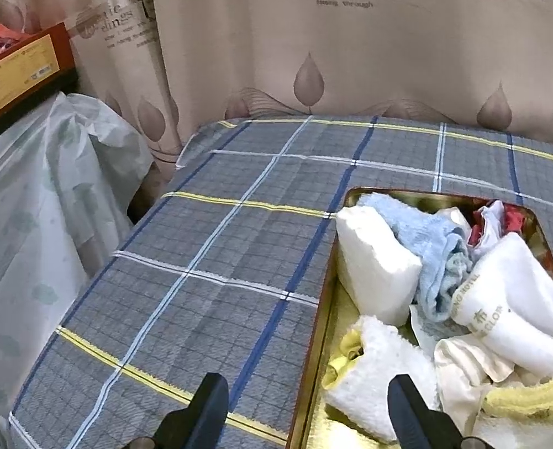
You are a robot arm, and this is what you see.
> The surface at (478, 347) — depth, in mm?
The depth is 157 mm.
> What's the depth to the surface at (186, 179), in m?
Somewhere near 0.449 m.
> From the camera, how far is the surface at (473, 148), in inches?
Its depth is about 15.8 in.
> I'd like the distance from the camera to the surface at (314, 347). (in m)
0.183 m.
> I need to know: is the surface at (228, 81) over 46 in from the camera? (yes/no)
no
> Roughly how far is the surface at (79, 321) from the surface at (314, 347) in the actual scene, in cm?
I get 24.3 cm.
